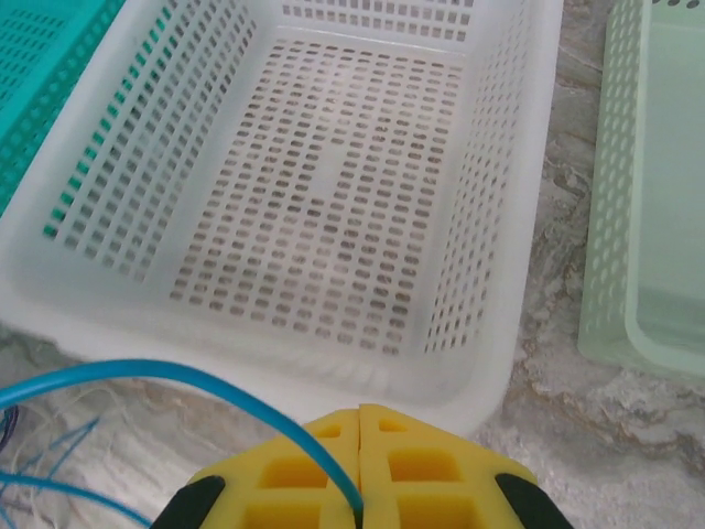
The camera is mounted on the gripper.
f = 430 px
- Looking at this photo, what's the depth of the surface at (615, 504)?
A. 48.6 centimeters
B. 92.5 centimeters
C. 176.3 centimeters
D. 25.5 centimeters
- D.
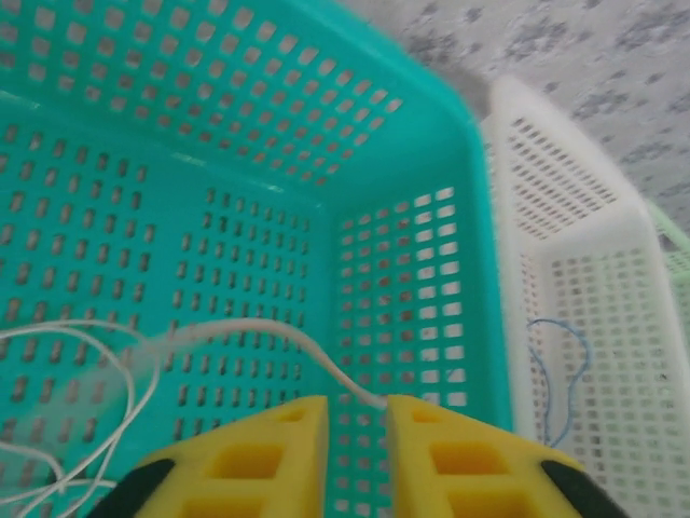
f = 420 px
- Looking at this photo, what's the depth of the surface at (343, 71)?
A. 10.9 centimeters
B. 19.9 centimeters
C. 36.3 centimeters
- B.
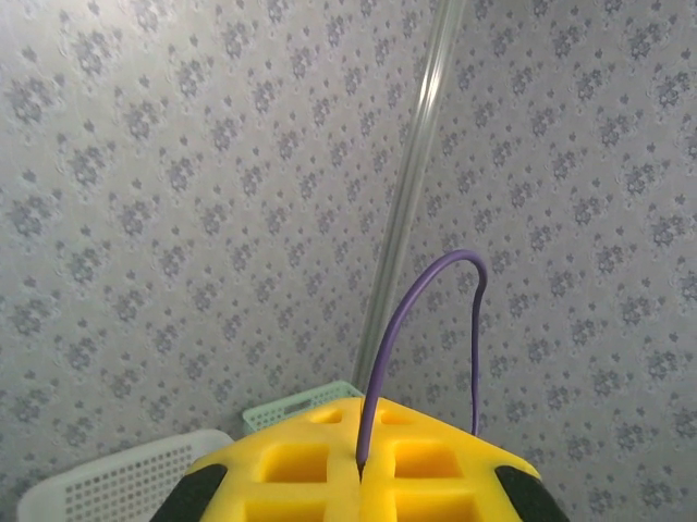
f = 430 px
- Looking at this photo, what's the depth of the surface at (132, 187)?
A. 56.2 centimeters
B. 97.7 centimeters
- A.
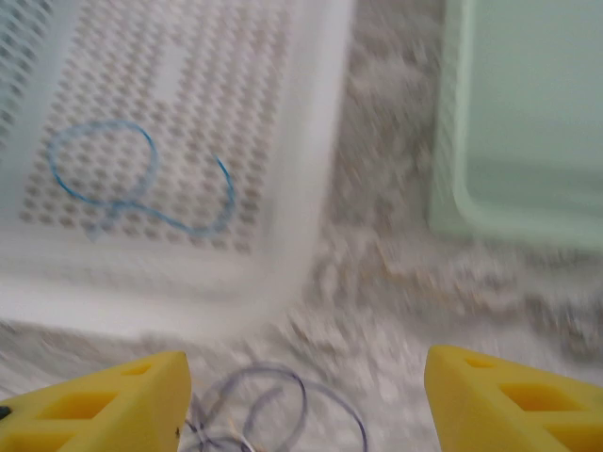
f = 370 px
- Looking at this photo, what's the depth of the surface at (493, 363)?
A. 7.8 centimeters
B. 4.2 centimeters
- A.
